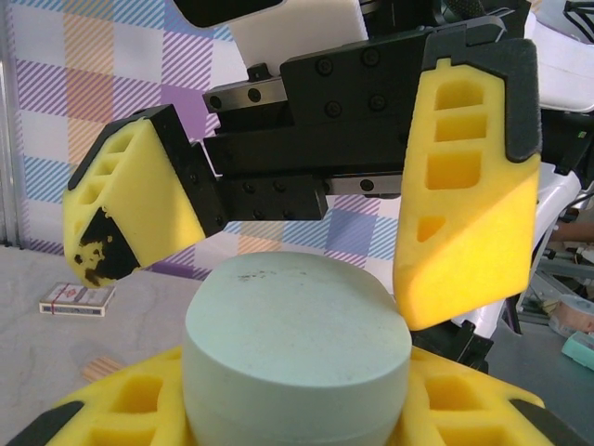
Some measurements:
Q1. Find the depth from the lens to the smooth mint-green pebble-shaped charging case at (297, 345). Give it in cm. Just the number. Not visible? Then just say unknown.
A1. 5.5

